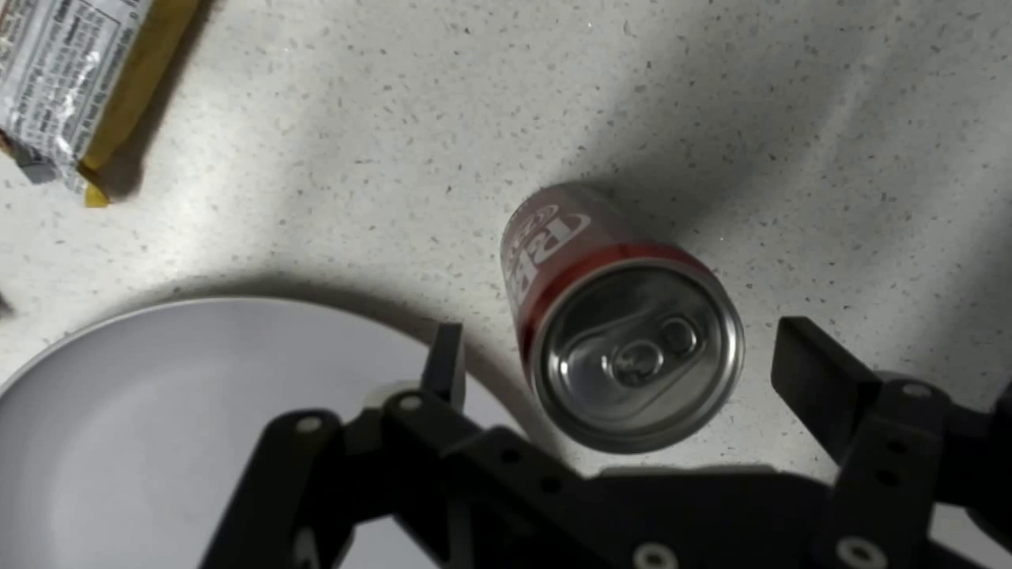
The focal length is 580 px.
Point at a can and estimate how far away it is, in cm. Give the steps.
Position in the image: (627, 321)
Endpoints: (548, 413), (662, 242)
Size in pixels = √((662 - 548)² + (413 - 242)²) = 206 px
Physical size ≈ 5.0 cm
Depth = focal length × physical size / size in pixels = 580 × 5.0 / 206 = 14.1 cm
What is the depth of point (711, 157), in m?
0.235
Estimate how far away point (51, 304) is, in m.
0.232
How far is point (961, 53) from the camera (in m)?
0.229
